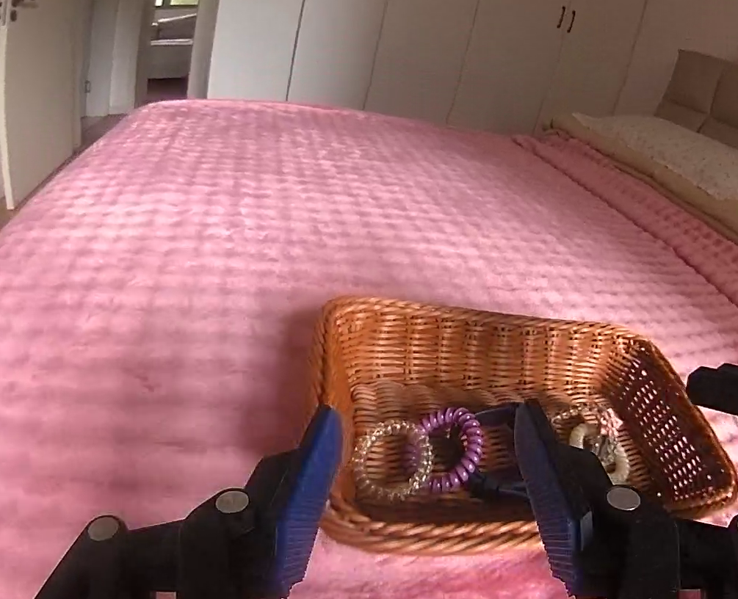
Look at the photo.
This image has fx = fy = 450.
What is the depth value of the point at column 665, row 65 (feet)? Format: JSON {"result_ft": 5.5}
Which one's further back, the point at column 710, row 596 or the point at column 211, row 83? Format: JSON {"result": "point at column 211, row 83"}
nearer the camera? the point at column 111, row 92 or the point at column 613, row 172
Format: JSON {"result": "point at column 613, row 172"}
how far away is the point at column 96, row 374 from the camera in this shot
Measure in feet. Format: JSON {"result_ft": 1.0}
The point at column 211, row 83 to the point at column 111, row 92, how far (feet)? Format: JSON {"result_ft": 6.6}
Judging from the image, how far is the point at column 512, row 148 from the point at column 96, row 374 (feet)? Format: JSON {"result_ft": 4.0}
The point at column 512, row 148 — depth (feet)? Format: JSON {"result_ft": 4.0}
